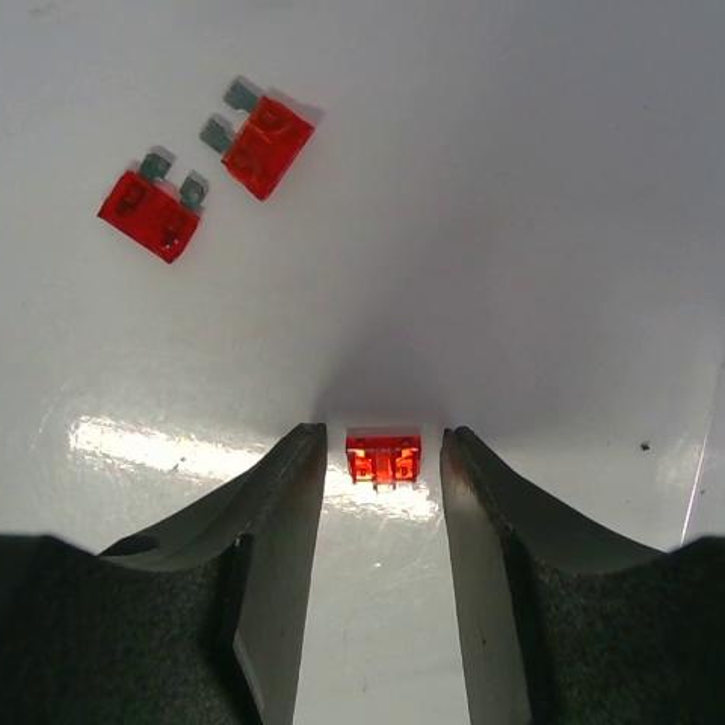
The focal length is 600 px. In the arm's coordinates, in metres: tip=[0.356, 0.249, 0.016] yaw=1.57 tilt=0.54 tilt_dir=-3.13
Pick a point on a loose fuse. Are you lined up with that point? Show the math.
Loose fuse: pixel (381, 458)
Going straight down, the gripper lands at: (371, 438)
Error right in the picture ≈ 0.002 m
Error up in the picture ≈ -0.005 m
Picture right, in the arm's axes = (cos(yaw), sin(yaw)) = (cos(1.57), sin(1.57)) = (0.001, 1.000)
Picture up, in the arm's axes = (-sin(yaw), cos(yaw)) = (-1.000, 0.001)
Move = error right × picture right + error up × picture up = 0.002 × (0.001, 1.000) + (-0.005) × (-1.000, 0.001) = (0.005, 0.002) m
Goal = tip + move = (0.356, 0.249) + (0.005, 0.002) = (0.361, 0.251) m
Length of the move = √(0.005² + 0.002²) = 0.005 m
Lined up (within 0.02 m)? 0.005 < 0.02, so yes
